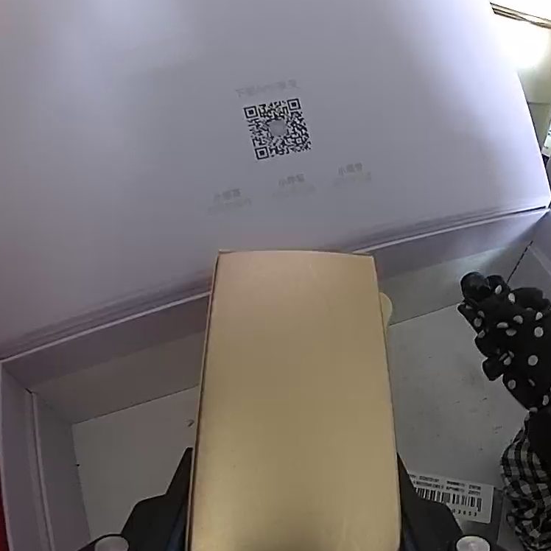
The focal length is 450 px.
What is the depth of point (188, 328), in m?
0.148
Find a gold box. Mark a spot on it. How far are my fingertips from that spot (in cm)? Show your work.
Where the fingertips would meet: pixel (285, 461), depth ≈ 13.1 cm
Gold box: pixel (297, 449), depth ≈ 9.4 cm
Forward = object depth − fingertip depth = 9.4 − 13.1 = -3.7 cm
Right of the fingertips ≈ 0.2 cm
Down from the fingertips ≈ -1.2 cm
Total distance = √(forward² + right² + down²) = √((-3.7)² + 0.2² + (-1.2)²) = 3.9 cm
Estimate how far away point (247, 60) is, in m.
0.127
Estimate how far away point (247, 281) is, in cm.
11.7
